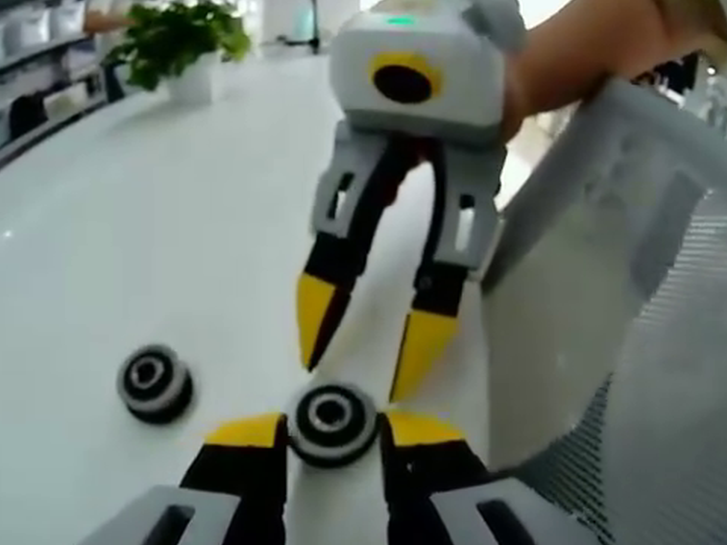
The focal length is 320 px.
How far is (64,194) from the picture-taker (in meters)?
0.31

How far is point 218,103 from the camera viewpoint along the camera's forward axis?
2.019 feet

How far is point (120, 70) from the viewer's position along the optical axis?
827 mm

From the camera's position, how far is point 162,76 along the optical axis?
0.54 meters

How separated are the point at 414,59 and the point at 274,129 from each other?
0.43 meters

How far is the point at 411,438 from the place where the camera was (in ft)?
0.29

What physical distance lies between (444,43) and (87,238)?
349 millimetres

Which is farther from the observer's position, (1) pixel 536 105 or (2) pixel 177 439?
(1) pixel 536 105

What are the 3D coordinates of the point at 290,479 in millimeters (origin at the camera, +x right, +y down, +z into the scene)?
(-32, 97, 126)

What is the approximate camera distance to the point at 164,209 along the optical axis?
0.28 m

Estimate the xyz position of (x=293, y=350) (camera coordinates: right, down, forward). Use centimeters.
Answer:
(-4.0, 4.5, 17.9)

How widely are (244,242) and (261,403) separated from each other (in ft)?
0.46

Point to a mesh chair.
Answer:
(635, 345)

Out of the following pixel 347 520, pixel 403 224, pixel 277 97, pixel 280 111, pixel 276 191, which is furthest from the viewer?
pixel 277 97

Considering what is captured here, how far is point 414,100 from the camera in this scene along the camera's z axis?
0.11 meters

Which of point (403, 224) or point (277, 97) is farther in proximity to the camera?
point (277, 97)

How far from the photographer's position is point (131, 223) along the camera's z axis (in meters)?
0.26

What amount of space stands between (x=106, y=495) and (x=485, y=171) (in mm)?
249
